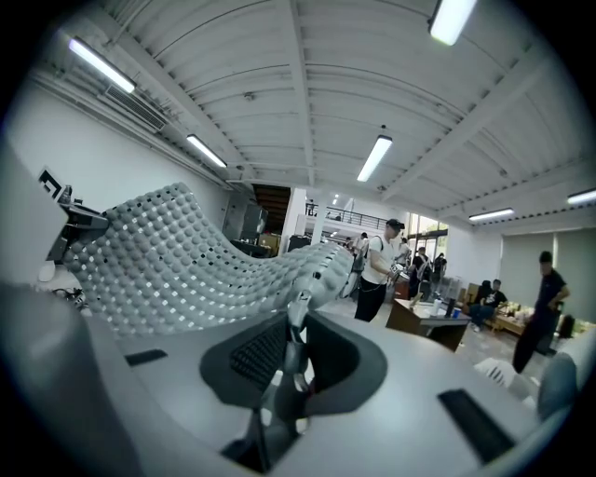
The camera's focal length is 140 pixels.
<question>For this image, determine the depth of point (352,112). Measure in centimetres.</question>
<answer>124.9 centimetres</answer>
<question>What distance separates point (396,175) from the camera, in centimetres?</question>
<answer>223.6 centimetres</answer>
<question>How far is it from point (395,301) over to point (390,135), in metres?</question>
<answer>2.002 metres</answer>
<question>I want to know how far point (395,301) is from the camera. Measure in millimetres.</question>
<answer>1187 millimetres</answer>
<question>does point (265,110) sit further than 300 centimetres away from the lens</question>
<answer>No</answer>
